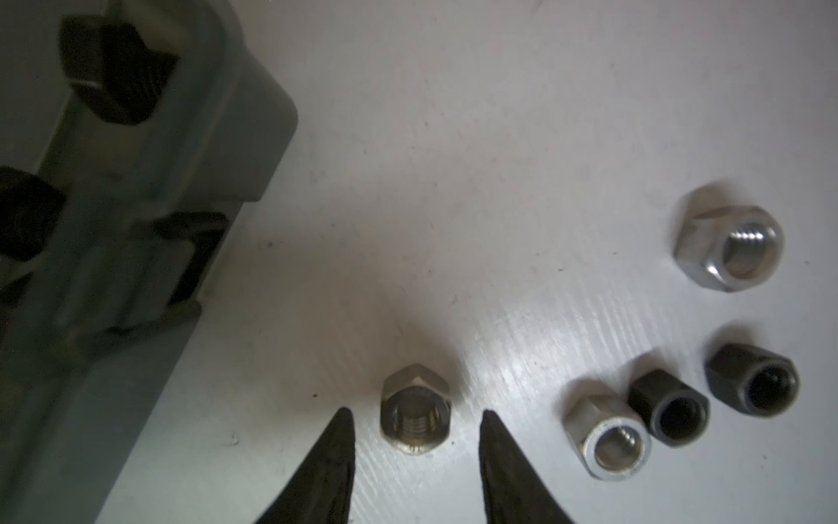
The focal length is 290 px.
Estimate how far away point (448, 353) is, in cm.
10.5
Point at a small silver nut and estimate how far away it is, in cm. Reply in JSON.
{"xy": [729, 249], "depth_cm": 9.7}
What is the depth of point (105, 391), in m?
0.071
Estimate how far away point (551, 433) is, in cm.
11.1
